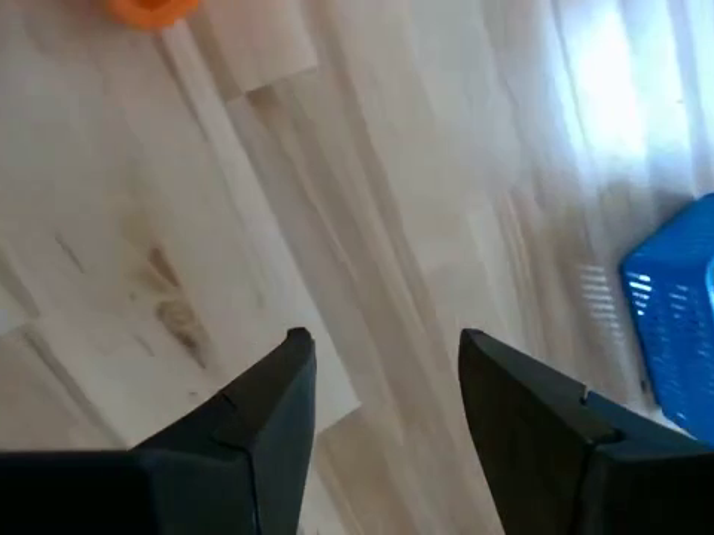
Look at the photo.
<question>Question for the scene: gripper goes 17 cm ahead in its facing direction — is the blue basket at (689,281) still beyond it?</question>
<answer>no</answer>
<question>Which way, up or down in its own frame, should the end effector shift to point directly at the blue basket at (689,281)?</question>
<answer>Move down.</answer>
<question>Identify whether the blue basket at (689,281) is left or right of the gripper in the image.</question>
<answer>Hmm, right.</answer>
